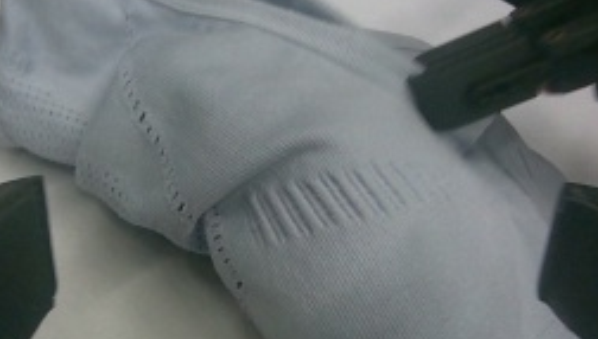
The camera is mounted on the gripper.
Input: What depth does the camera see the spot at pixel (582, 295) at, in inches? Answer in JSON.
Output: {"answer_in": 3.2}
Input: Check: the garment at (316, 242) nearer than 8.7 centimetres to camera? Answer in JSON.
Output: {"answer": false}
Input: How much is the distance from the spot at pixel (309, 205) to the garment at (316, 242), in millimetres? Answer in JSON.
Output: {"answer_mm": 10}
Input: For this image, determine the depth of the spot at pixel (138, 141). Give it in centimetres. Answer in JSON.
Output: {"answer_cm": 15.5}
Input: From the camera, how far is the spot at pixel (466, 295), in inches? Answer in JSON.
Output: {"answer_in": 5.8}
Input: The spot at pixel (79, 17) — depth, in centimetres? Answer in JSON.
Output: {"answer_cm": 16.4}
